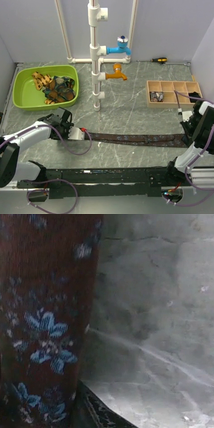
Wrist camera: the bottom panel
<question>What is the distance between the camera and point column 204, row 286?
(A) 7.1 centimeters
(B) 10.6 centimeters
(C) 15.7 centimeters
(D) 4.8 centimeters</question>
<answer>B</answer>
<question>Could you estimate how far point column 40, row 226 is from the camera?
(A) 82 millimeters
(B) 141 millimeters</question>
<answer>A</answer>
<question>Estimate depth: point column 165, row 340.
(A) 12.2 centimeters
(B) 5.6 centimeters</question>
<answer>A</answer>
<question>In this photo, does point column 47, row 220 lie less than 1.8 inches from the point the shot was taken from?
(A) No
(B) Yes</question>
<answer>A</answer>
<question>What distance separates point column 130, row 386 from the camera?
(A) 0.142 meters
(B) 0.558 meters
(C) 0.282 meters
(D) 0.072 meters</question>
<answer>A</answer>
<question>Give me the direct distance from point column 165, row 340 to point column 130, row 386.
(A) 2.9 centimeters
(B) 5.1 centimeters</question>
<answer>A</answer>
